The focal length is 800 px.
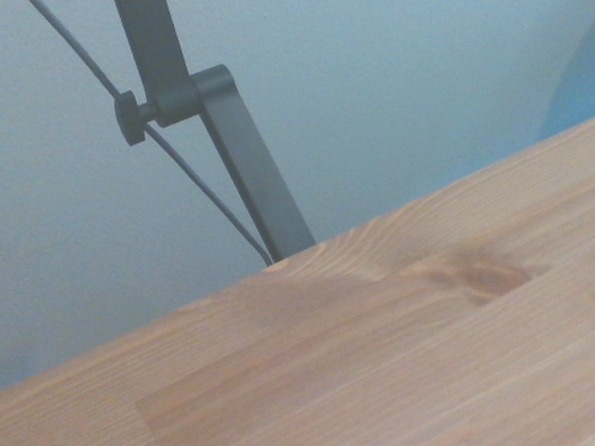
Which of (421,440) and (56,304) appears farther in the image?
(56,304)

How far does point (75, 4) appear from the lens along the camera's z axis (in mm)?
691

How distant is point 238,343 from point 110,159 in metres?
0.463

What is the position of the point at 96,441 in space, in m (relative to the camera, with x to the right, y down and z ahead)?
(-0.085, 0.093, 0.352)

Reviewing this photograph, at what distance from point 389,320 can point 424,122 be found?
64.8 cm

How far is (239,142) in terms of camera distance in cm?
57.6

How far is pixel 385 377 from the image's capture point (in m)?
0.366

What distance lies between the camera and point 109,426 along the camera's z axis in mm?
357

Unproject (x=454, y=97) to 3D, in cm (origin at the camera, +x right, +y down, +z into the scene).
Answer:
(19.9, -15.9, 100.6)

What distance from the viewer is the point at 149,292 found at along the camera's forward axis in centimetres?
93.1

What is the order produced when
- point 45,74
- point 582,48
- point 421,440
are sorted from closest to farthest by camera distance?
1. point 421,440
2. point 45,74
3. point 582,48

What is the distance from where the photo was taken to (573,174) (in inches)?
18.44

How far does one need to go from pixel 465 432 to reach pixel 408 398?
29 millimetres

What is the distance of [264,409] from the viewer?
35.7cm

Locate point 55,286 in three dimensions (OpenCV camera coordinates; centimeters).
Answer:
(-25.3, 6.6, 86.0)

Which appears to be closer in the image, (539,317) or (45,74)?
(539,317)

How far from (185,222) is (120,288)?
0.103 m

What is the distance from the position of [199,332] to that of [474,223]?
0.162 metres

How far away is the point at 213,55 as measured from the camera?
0.801 metres

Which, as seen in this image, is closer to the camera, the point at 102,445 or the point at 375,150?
the point at 102,445

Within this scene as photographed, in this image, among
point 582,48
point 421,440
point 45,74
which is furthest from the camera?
point 582,48

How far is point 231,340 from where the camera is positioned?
39.1cm

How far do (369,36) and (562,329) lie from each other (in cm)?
56.7
